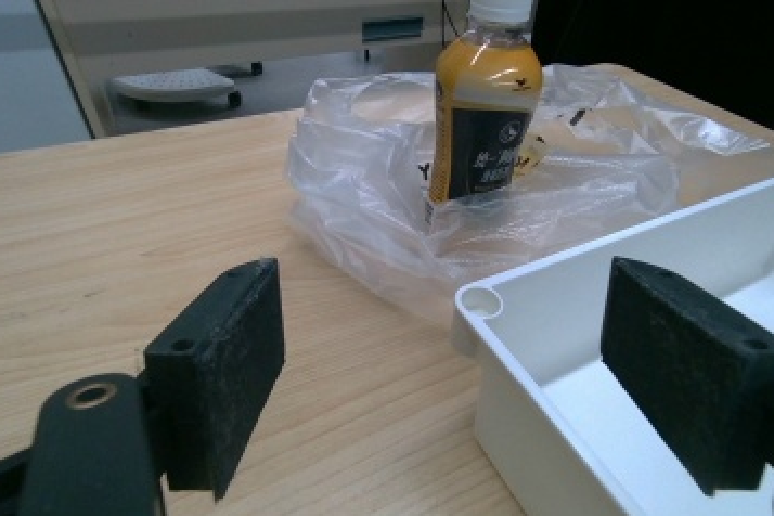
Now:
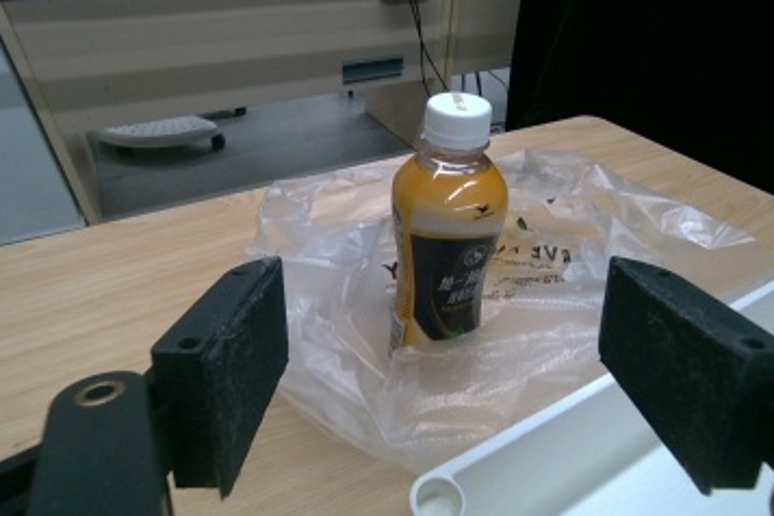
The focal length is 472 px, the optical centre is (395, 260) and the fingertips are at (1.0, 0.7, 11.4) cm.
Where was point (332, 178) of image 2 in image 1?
[373, 82]
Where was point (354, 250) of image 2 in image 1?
[395, 134]
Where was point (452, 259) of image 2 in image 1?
[487, 135]
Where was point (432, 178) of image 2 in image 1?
[476, 53]
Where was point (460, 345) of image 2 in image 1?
[497, 196]
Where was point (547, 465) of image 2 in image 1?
[571, 307]
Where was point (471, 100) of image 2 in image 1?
out of view
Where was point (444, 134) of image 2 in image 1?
[488, 7]
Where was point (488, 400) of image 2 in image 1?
[523, 234]
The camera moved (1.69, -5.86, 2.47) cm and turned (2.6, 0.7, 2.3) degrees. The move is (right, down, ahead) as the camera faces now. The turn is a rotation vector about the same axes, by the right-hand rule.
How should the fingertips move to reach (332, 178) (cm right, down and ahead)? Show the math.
Match in image 1: (373, 82)
Lens distortion: small
Corrected for the turn = (373, 82) rotated by (-2.6, -0.7, -2.3) degrees = (361, 107)
Shift in y = 107 - 178 = -71 px
Pixels from centre = 107 - 260 = -153 px
Depth = (focal length * move down - pixels from centre * move ahead) / shift = (472 * (-5.86) - (-153) * 2.47) / (-71) = (-2765.92 - (-377.91)) / (-71) = -2388.01 / (-71) = 33.6 cm
Right of the camera = (x - centre x) * depth / focal length = (332 - 395) * 33.6 / 472 = -4.5 cm
Down from the camera = (y - centre y) * depth / focal length = (178 - 260) * 33.6 / 472 = -5.8 cm
Offset = (right, down, depth) - fingertips = (-4.5, -5.8, 33.6) - (1.0, 0.7, 11.4) = (-5.5, -6.5, 22.2) cm
Is that point where the fingertips would close? no
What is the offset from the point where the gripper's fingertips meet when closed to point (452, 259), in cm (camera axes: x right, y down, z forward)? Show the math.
Match in image 1: (487, 135)
Lens distortion: small
Corrected for the turn = (487, 135) rotated by (-2.6, -0.7, -2.3) degrees = (475, 154)
Shift in y = 154 - 259 = -105 px
Pixels from centre = 154 - 260 = -106 px
Depth = (focal length * move down - pixels from centre * move ahead) / shift = (472 * (-5.86) - (-106) * 2.47) / (-105) = (-2765.92 - (-261.82)) / (-105) = -2504.1 / (-105) = 23.8 cm
Right of the camera = (x - centre x) * depth / focal length = (452 - 395) * 23.8 / 472 = 2.9 cm
Down from the camera = (y - centre y) * depth / focal length = (259 - 260) * 23.8 / 472 = -0.1 cm
Offset = (right, down, depth) - fingertips = (2.9, -0.1, 23.8) - (1.0, 0.7, 11.4) = (1.9, -0.8, 12.4) cm
Is that point where the fingertips would close? no
